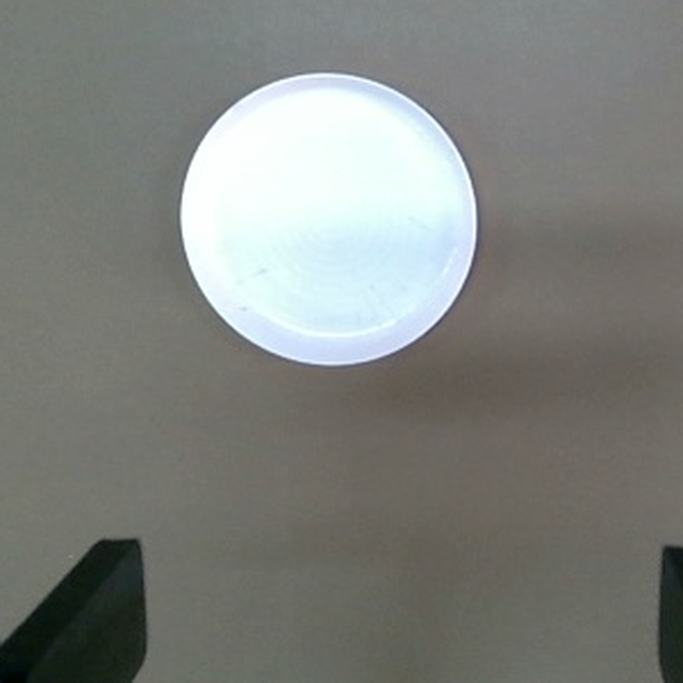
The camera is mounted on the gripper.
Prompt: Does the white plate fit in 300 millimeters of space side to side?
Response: Yes.

